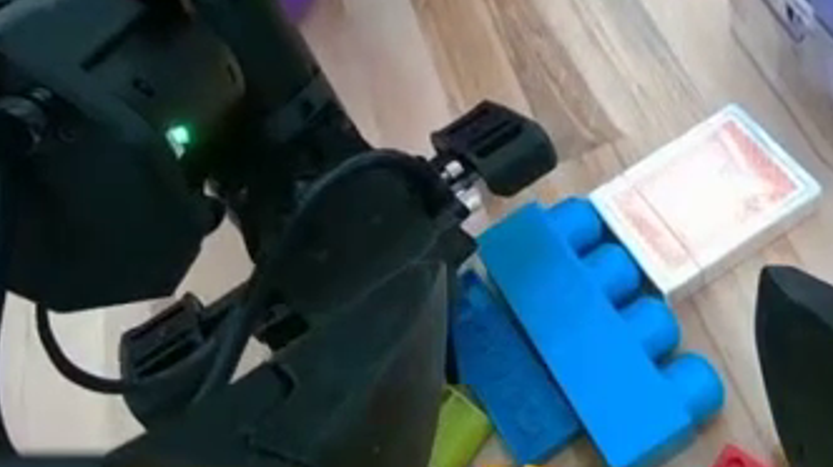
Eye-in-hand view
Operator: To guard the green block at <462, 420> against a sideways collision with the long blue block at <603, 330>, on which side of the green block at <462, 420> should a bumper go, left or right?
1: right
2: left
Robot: 1
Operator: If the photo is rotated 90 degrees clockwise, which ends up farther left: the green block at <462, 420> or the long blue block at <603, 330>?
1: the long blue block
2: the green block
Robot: 2
